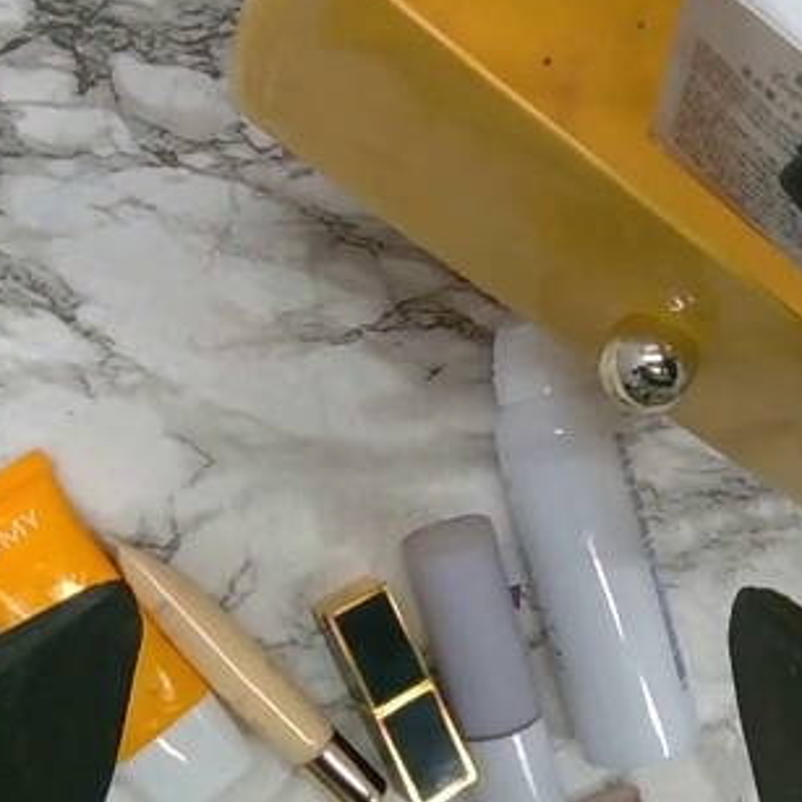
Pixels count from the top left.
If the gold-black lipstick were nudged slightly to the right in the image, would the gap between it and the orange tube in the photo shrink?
no

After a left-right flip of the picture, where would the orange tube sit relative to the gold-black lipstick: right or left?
right

